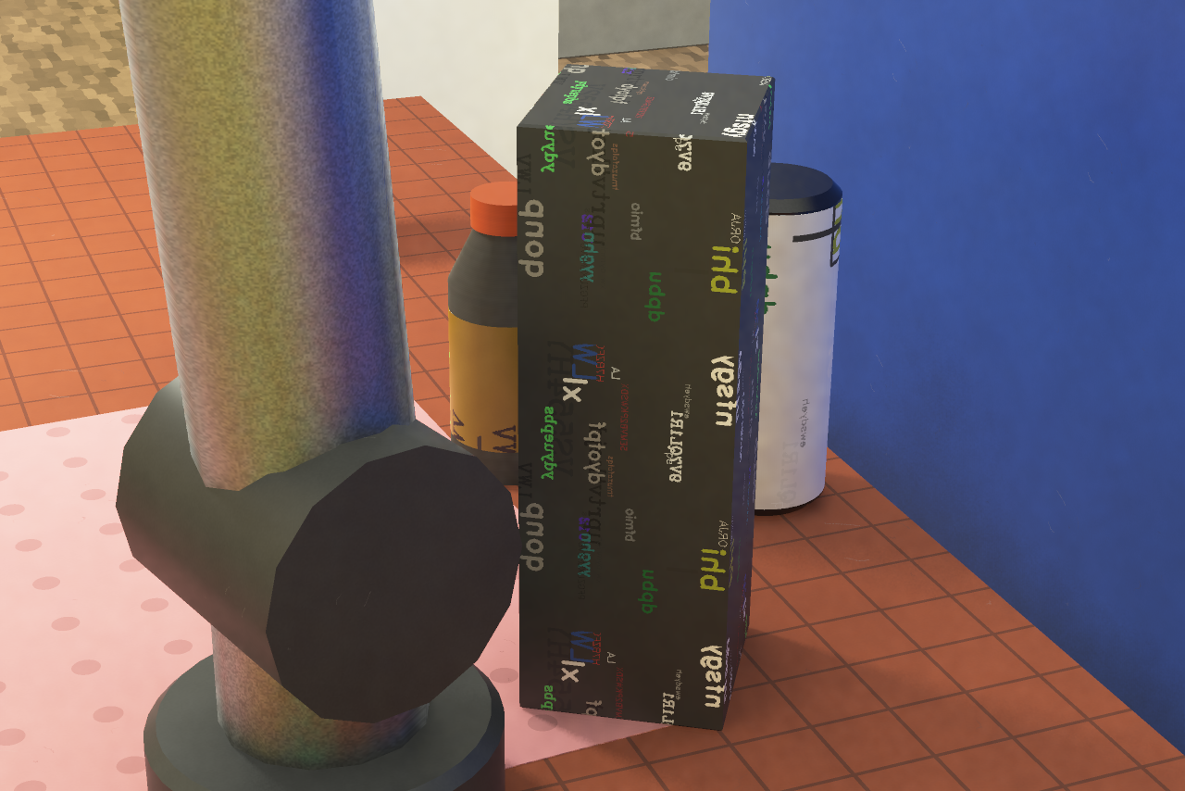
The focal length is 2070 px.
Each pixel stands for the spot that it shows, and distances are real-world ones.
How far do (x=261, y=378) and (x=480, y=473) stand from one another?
69 millimetres

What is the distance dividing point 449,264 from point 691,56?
275.2 cm

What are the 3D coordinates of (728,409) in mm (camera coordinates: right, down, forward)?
(42, 4, 641)

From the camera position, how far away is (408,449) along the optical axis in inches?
22.14

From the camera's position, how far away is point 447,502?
1.893ft

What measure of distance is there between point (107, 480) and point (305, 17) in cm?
38.7

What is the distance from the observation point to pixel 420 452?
56.5 centimetres

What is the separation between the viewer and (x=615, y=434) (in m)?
0.652

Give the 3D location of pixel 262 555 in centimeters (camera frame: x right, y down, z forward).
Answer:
(-8.8, 4.3, 55.3)

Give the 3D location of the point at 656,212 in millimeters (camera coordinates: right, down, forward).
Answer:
(19, -55, 619)

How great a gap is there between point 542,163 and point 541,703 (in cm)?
19.1

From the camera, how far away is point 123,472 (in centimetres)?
61.4

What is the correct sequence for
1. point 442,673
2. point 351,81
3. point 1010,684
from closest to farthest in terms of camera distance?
point 351,81 < point 442,673 < point 1010,684

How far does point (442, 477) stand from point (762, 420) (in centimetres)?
26.1

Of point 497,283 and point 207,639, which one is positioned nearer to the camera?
point 207,639

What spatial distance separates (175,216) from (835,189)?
32.5cm

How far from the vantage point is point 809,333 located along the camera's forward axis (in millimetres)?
800

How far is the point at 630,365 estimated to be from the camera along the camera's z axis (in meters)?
0.641

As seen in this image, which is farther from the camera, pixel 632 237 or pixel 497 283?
pixel 497 283

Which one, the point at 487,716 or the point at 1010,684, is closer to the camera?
the point at 487,716

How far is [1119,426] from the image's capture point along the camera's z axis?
1.061 m

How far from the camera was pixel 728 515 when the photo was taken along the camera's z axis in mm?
656

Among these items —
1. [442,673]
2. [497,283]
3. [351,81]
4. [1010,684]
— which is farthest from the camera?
[497,283]
